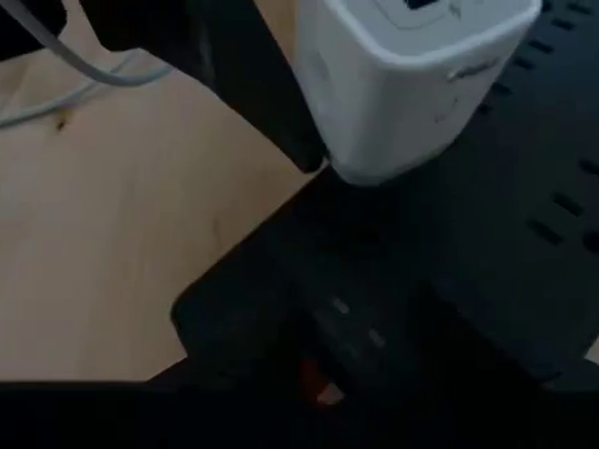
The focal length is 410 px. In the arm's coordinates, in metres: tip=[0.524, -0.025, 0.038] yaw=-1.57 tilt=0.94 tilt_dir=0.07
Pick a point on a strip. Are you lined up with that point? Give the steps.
Strip: pixel (542, 175)
Going straight down, the gripper lands at: (360, 294)
Offset right in the image ≈ 0.057 m
Offset up in the image ≈ 0.036 m
Image right, in the arm's axes = (cos(yaw), sin(yaw)) = (cos(-1.57), sin(-1.57)) = (0.001, -1.000)
Image up, in the arm's axes = (-sin(yaw), cos(yaw)) = (1.000, 0.001)
Move = offset right × image right + offset up × image up = 0.057 × (0.001, -1.000) + 0.036 × (1.000, 0.001) = (0.036, -0.057) m
Goal = tip + move = (0.524, -0.025) + (0.036, -0.057) = (0.560, -0.082) m
Distance to move = √(0.036² + (-0.057)²) = 0.067 m
Lined up (within 0.02 m)? 0.067 ≥ 0.02, so no
